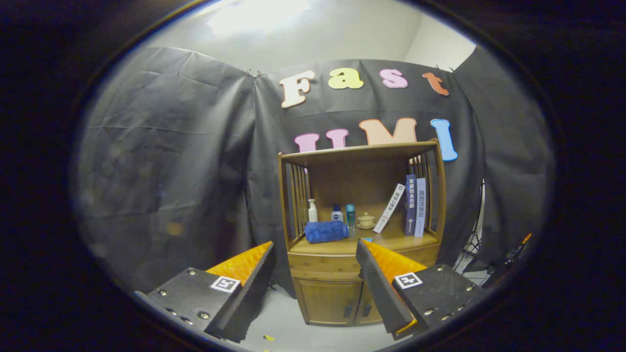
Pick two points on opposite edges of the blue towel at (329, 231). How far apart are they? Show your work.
Actual size ≈ 17.3 cm
Opposite edges: (305, 233), (348, 231)
Size in pixels = √((348 − 305)² + (233 − 231)²) = 43 px
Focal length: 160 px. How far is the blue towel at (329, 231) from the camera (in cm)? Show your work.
Distance from the camera = focal length × actual size ÷ size in pixels = 160 × 17.3 ÷ 43 = 64.4 cm
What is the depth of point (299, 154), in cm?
53.4
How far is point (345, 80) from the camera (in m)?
0.94
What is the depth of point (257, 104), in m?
0.97
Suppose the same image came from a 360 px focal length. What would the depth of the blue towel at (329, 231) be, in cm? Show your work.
Distance from the camera = focal length × actual size ÷ size in pixels = 360 × 17.3 ÷ 43 = 144.8 cm
